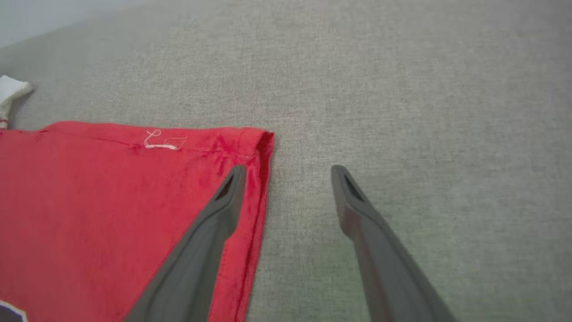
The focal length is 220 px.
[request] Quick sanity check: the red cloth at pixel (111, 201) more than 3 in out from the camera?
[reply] yes
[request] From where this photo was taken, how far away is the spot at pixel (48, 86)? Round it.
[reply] about 9 in
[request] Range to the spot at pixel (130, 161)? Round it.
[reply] about 6 in
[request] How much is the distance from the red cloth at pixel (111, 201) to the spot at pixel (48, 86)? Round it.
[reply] about 8 in
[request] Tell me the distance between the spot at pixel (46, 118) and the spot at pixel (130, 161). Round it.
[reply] about 5 in
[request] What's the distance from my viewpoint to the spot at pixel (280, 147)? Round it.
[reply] about 6 in
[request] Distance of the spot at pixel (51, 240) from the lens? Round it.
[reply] about 6 in
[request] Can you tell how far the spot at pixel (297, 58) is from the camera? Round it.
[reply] about 7 in
